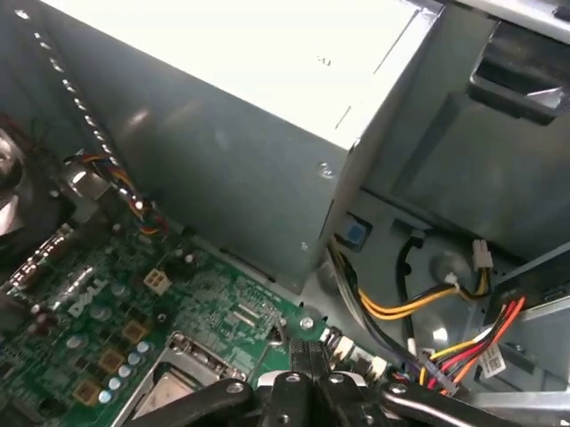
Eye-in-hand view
How far is the spot at (364, 101) from where the picture was taken? Roughly is fine. Say it as you would aloud.
four inches
Camera distance of the spot at (523, 68)? Roughly is fine. Say it as you would aloud.
five inches
What distance separates the spot at (441, 204) from the camera? Roughly is fine. Say it as you would aloud.
ten inches
What's the distance from my viewpoint to the spot at (202, 100)? Roughly is fine. Say it as you would aloud.
five inches
please estimate depth for the spot at (149, 85)
Roughly is fine. Say it as you would aloud.
five inches
Quick one: depth of the spot at (388, 107)? Roughly is fine. Say it as you would aloud.
five inches
how far away is the spot at (451, 377) from the camera in this shot
Roughly is fine. Say it as you would aloud.
seven inches
